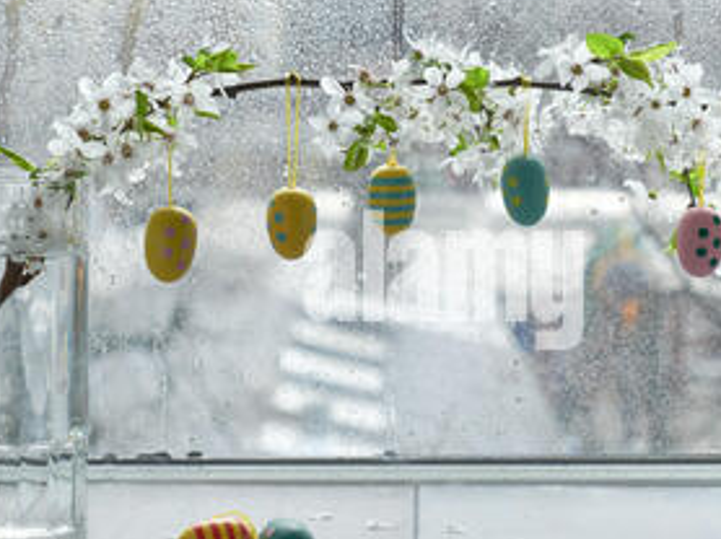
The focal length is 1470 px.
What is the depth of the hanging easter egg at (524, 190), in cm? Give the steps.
Opposite edges: (524, 153), (524, 227)
True size: about 4.7 cm
Apparent size = 227 - 153 = 74 px
Distance from the camera = focal length * true size / apparent size = 1470 * 4.7 / 74 = 93.4 cm
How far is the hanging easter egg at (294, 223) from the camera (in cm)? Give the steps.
Opposite edges: (291, 186), (291, 260)
True size: about 4.9 cm
Apparent size = 260 - 186 = 74 px
Distance from the camera = focal length * true size / apparent size = 1470 * 4.9 / 74 = 97.3 cm
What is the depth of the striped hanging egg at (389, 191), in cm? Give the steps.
Opposite edges: (392, 155), (392, 236)
True size: about 5.3 cm
Apparent size = 236 - 155 = 81 px
Distance from the camera = focal length * true size / apparent size = 1470 * 5.3 / 81 = 96.2 cm
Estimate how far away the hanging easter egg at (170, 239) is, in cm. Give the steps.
Opposite edges: (171, 205), (171, 283)
True size: about 5.1 cm
Apparent size = 283 - 205 = 78 px
Distance from the camera = focal length * true size / apparent size = 1470 * 5.1 / 78 = 96.1 cm
